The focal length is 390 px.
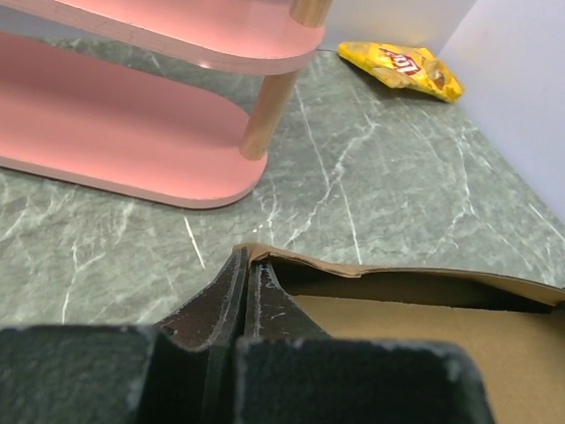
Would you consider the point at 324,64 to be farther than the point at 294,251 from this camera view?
Yes

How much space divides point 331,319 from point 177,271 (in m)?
0.225

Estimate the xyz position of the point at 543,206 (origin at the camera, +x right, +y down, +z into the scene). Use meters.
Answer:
(0.437, -0.008, 0.668)

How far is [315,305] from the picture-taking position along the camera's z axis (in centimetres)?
18.3

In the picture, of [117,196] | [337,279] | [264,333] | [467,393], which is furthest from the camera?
[117,196]

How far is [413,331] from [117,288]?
0.256 m

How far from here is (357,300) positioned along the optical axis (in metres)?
0.192

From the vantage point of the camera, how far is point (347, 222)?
486mm

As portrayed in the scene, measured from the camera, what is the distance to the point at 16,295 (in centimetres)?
30.7

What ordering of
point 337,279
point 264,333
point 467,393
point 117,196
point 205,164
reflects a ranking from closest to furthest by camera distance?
point 467,393, point 264,333, point 337,279, point 117,196, point 205,164

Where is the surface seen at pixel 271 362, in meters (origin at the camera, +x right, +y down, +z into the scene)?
(-0.001, 0.012, 0.032)

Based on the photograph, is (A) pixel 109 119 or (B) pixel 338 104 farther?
(B) pixel 338 104

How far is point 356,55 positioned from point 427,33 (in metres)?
0.206

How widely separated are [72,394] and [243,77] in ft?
1.980

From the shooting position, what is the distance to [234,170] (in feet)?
1.415

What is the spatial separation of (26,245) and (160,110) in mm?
203

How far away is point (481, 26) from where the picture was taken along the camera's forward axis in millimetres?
764

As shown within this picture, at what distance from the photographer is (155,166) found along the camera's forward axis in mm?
399

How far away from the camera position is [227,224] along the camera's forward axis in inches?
16.62

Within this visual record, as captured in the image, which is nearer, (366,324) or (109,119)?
(366,324)

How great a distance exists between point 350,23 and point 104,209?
0.563m

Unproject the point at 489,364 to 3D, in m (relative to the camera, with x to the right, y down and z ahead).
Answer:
(0.106, 0.078, 0.202)

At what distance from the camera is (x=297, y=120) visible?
1.882ft
